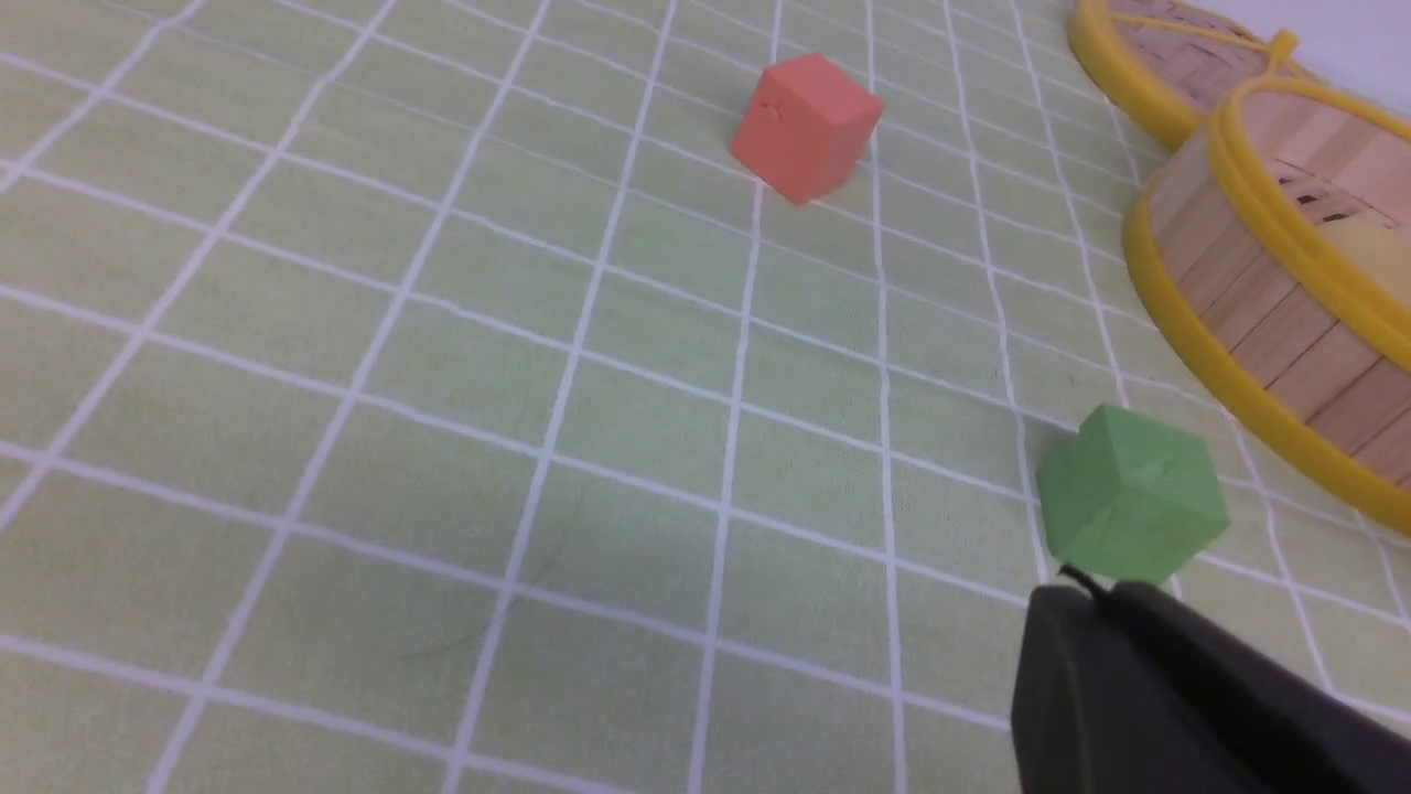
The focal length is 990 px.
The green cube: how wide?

about 53mm

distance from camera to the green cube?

about 272mm

